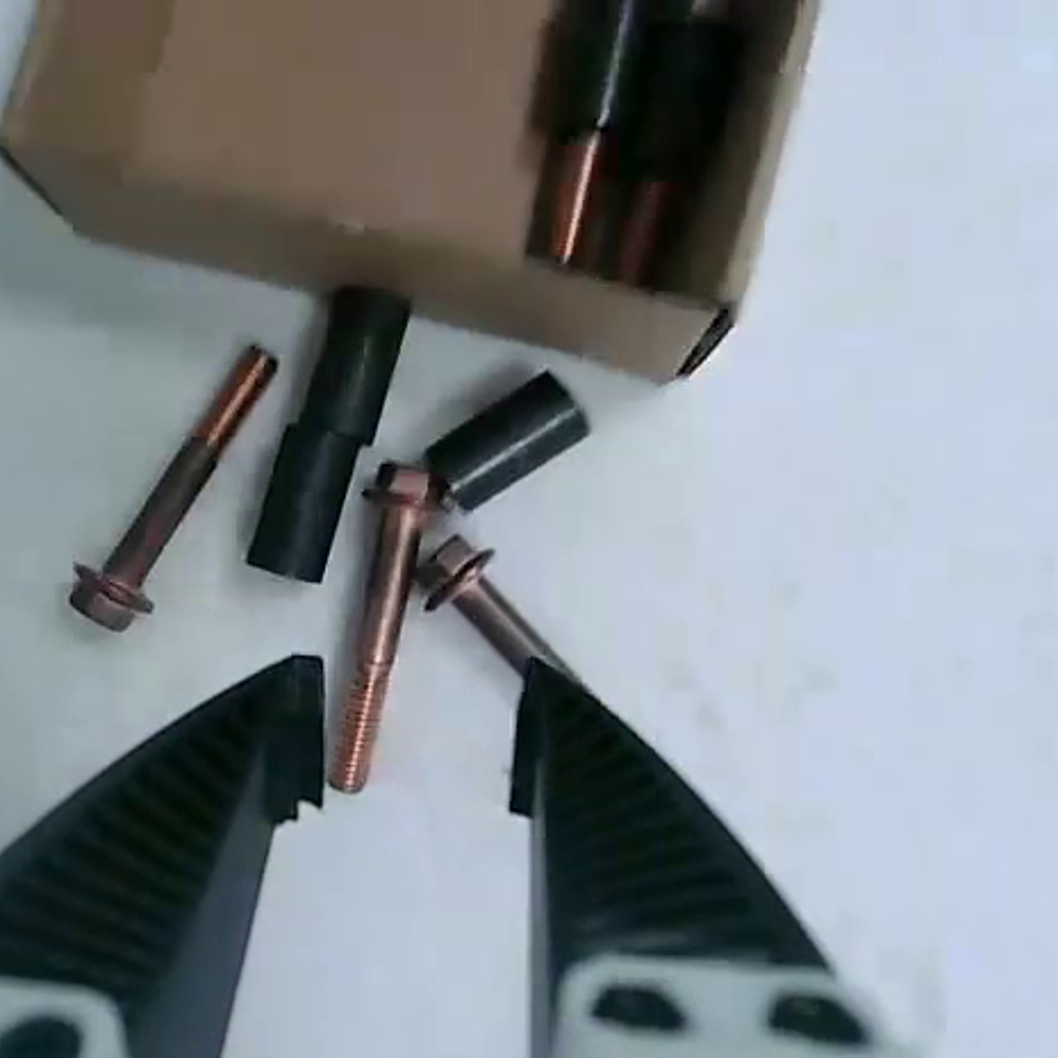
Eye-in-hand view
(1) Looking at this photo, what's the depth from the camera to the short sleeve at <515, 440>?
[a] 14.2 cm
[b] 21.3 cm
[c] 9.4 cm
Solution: b
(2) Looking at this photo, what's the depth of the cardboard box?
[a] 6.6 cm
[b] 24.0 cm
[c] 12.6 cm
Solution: b
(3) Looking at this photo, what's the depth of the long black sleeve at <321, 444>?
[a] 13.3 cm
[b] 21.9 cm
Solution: b
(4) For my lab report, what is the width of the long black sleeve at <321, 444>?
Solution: 1.6 cm.
